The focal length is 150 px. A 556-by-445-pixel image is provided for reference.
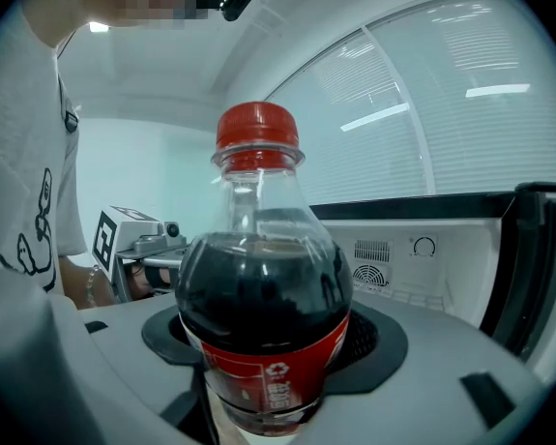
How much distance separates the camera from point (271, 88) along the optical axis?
100.4 cm

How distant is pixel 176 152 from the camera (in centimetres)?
150.2

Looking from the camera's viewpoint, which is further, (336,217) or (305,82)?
(305,82)

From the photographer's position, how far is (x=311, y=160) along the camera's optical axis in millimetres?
837

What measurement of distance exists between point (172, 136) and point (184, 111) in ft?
1.488

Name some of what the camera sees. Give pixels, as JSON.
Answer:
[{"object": "cola bottle", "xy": [261, 323]}]

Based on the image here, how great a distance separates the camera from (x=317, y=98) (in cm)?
73.4

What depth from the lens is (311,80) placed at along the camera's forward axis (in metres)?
0.734

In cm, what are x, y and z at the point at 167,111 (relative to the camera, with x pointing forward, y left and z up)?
(138.1, 152.0, 151.9)

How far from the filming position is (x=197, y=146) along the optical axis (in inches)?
65.04

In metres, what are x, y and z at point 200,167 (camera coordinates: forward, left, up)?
(1.677, 1.007, 0.706)

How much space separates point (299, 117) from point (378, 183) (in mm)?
699

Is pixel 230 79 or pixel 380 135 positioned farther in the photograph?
pixel 230 79

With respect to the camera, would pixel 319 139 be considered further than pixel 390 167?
Yes

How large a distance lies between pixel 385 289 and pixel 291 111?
116.7cm

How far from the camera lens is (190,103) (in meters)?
1.525

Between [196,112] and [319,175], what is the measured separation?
208.3 cm

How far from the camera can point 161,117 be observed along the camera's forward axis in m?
1.354
